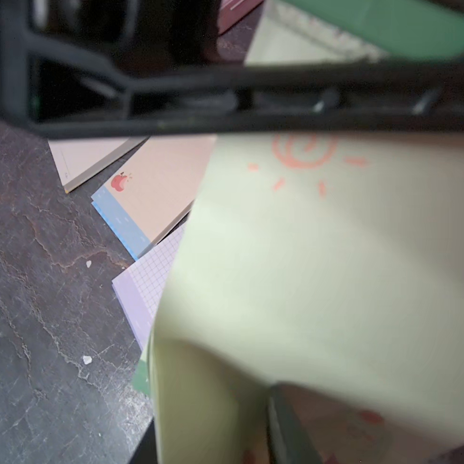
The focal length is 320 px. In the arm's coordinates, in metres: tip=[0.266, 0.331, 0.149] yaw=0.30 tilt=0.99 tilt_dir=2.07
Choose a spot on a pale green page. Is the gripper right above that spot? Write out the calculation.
Pale green page: at (441, 278)
Spot straight below the gripper: (280, 413)
Gap right in the picture ≈ 0.056 m
Gap up in the picture ≈ 0.021 m
Picture right, in the arm's axes = (cos(yaw), sin(yaw)) = (cos(0.30), sin(0.30)) = (0.955, 0.296)
Picture up, in the arm's axes = (-sin(yaw), cos(yaw)) = (-0.296, 0.955)
Move = gap right × picture right + gap up × picture up = 0.056 × (0.955, 0.296) + 0.021 × (-0.296, 0.955) = (0.047, 0.037) m
Goal = tip + move = (0.266, 0.331) + (0.047, 0.037) = (0.313, 0.368) m
Length of the move = √(0.047² + 0.037²) = 0.060 m
Lined up (within 0.02 m)? 0.060 ≥ 0.02, so no
